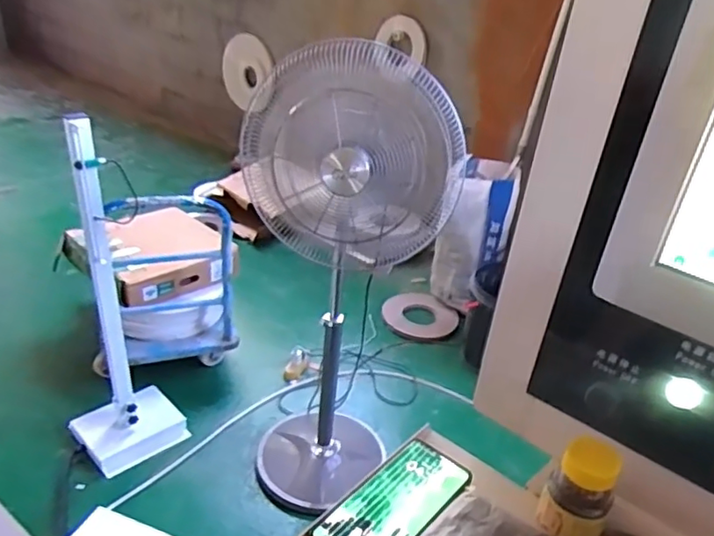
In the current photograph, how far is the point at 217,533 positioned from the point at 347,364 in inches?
30.63

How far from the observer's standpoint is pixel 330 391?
5.720 feet

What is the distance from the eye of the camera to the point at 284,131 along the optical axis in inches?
50.77

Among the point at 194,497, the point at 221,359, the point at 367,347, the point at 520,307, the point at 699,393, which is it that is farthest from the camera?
the point at 367,347

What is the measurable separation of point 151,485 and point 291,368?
2.056 ft

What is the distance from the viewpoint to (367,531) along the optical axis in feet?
1.722

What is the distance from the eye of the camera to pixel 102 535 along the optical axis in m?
1.535

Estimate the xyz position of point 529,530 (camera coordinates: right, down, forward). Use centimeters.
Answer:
(15.3, 23.3, 50.7)

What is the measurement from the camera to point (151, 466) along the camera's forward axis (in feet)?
6.095

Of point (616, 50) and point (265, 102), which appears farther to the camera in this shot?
point (265, 102)

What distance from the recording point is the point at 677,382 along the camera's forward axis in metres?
0.476

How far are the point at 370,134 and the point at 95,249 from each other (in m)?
0.748

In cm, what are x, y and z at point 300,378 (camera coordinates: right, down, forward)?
(-21.1, 42.0, 224.7)

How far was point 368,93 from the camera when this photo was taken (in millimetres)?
1281

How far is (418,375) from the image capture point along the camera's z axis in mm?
2270

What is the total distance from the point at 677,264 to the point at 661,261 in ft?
0.037

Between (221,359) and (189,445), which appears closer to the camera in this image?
(189,445)

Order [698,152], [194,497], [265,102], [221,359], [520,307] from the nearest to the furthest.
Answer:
[698,152]
[520,307]
[265,102]
[194,497]
[221,359]

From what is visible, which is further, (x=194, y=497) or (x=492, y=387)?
(x=194, y=497)

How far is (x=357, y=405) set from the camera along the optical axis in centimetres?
219.8

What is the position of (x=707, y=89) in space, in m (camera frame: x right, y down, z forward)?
(0.237, -0.120, 0.408)

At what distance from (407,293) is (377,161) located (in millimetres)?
1409

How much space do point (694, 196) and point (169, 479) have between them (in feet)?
5.777
